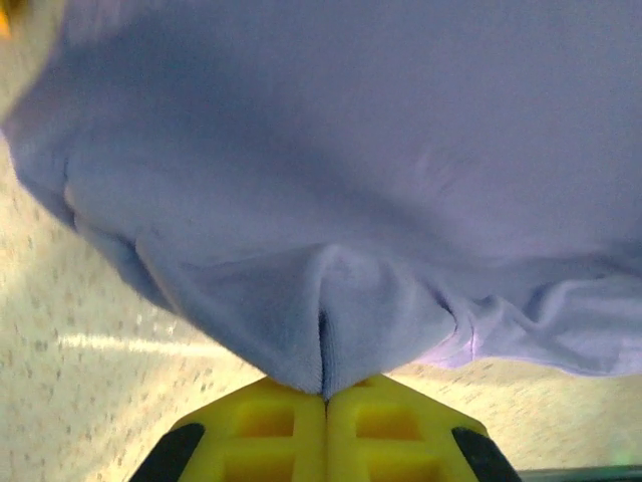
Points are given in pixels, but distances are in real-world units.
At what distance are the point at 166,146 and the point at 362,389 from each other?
154 mm

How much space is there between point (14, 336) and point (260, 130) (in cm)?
15.8

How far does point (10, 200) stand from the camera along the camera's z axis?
17.9 cm

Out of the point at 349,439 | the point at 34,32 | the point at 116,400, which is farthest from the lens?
the point at 116,400

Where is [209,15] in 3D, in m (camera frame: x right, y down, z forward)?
(-0.050, -0.101, 0.173)

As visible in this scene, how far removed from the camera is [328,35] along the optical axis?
177mm

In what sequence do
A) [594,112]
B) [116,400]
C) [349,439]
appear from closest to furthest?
[349,439] < [116,400] < [594,112]

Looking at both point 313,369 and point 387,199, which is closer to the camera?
point 313,369

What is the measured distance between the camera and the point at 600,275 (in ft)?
0.917

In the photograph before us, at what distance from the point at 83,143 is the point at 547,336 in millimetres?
318

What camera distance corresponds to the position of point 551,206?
0.803ft

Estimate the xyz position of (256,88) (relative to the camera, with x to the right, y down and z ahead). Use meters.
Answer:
(-0.030, -0.070, 0.180)

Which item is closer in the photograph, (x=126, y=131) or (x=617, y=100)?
(x=126, y=131)

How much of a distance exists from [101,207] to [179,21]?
8.9 cm

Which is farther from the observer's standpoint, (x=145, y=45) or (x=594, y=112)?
(x=594, y=112)

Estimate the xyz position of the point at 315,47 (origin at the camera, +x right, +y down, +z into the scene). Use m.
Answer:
(-0.002, -0.088, 0.177)

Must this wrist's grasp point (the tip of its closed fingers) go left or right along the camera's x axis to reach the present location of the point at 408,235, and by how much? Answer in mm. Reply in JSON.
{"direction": "right", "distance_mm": 50}

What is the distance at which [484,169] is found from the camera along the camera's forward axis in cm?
22.1

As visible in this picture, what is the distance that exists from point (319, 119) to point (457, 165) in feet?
0.271

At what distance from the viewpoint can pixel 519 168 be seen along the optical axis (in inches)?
9.04

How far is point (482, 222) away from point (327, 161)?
10.3 cm

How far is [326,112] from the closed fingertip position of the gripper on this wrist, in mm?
136

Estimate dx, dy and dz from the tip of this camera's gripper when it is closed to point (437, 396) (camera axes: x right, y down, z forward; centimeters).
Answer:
(8.9, 8.6, 20.6)

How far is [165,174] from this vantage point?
0.604 ft

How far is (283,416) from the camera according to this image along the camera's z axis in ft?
0.234

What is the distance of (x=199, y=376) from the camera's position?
0.747 ft

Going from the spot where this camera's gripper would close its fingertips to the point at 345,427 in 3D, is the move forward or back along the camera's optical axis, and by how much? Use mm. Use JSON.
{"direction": "back", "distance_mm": 29}
